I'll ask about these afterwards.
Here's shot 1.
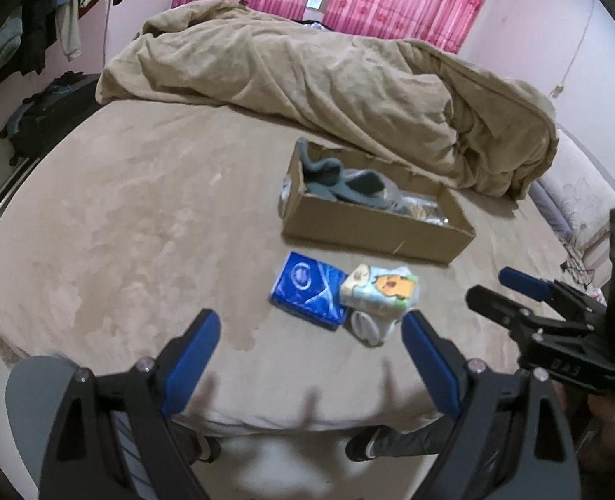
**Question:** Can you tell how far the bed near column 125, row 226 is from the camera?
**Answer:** 227 millimeters

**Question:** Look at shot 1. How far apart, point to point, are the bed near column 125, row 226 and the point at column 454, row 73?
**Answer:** 695 millimeters

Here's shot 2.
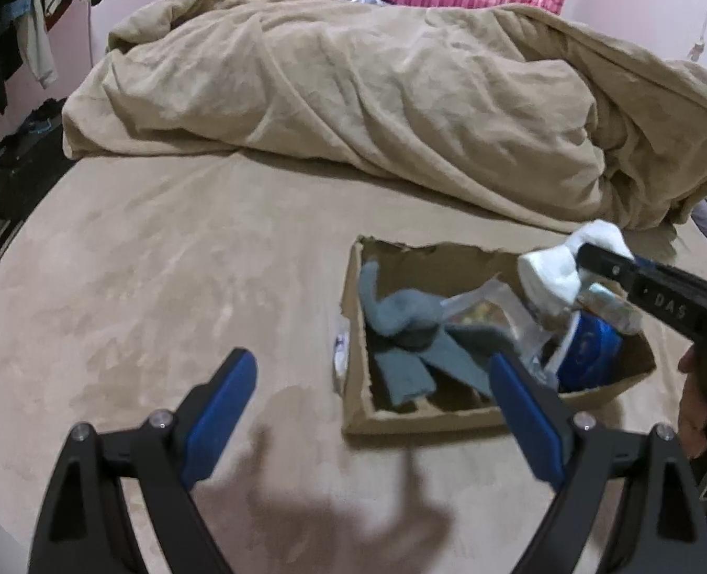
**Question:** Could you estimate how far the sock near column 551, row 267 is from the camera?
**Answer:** 196 millimeters

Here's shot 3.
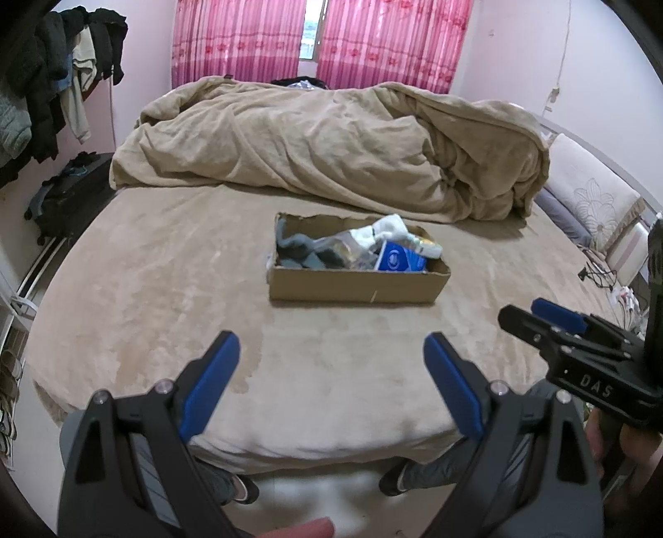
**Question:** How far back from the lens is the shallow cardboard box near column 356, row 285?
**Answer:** 327 millimeters

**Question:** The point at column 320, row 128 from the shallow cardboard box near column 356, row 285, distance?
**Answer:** 378 millimeters

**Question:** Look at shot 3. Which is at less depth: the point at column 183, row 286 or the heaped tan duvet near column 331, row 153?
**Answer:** the point at column 183, row 286

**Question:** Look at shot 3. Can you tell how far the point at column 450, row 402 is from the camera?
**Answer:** 83 millimeters

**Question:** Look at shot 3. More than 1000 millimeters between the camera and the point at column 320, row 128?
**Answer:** no

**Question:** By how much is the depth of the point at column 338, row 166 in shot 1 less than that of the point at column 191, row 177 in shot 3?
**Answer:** 259 millimeters

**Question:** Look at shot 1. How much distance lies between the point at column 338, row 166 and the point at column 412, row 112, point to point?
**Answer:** 290 millimeters

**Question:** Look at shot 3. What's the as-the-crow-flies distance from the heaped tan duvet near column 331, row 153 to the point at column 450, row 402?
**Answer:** 511 millimeters

